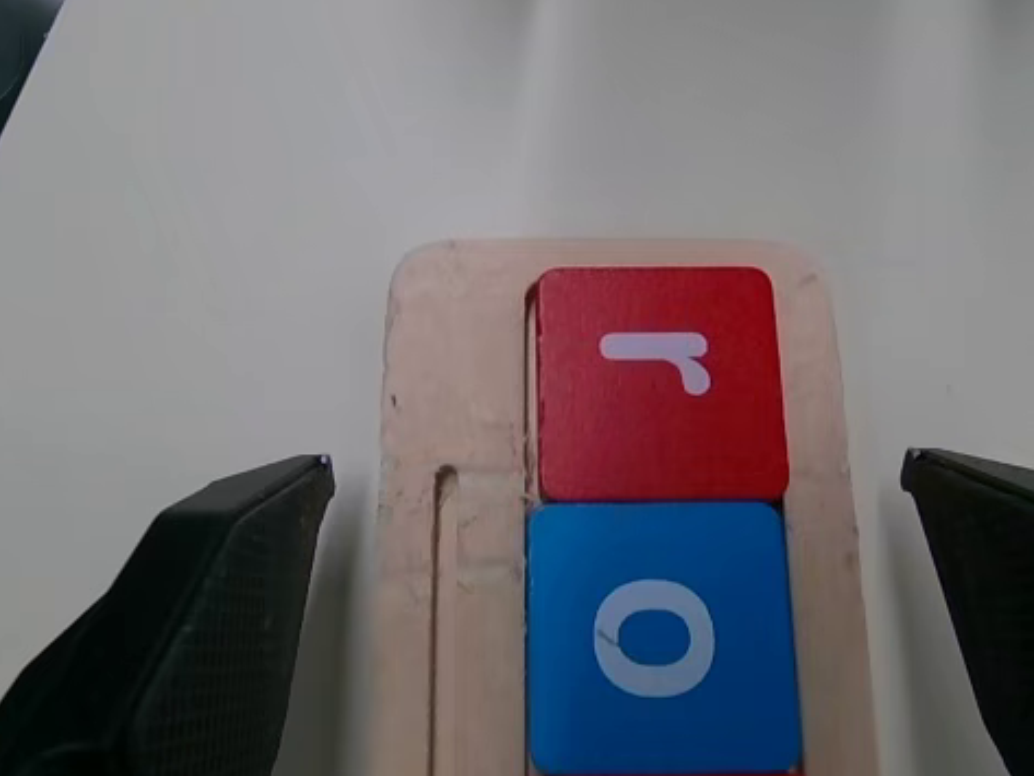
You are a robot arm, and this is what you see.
Please work out how wide the red block at [659, 357] is. (Unit: mm) A rough figure will do.
29

